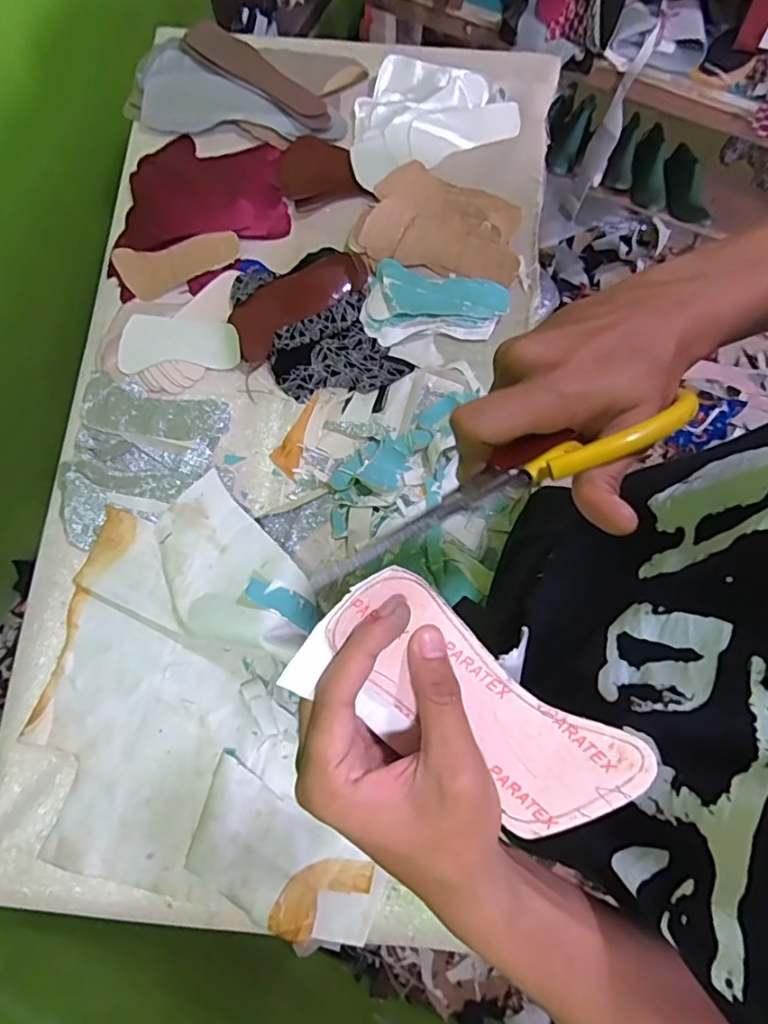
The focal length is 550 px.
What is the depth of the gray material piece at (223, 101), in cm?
78.7
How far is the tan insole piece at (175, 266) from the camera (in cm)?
75.4
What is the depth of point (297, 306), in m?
0.717
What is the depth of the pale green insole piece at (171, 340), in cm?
72.3
